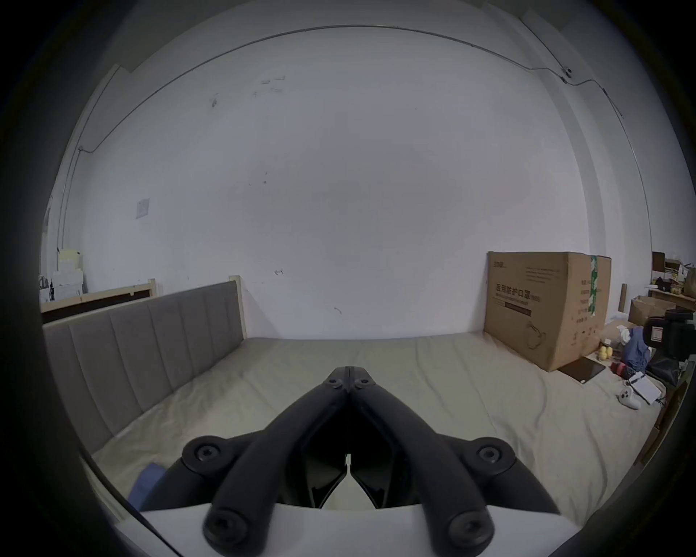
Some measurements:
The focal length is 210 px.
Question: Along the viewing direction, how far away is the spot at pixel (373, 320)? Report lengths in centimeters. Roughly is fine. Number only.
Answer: 113

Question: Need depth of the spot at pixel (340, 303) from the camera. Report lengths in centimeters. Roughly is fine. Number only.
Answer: 113

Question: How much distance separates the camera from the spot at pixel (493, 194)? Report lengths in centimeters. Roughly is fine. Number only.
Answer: 102

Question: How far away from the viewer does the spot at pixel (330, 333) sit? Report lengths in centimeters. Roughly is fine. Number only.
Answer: 114

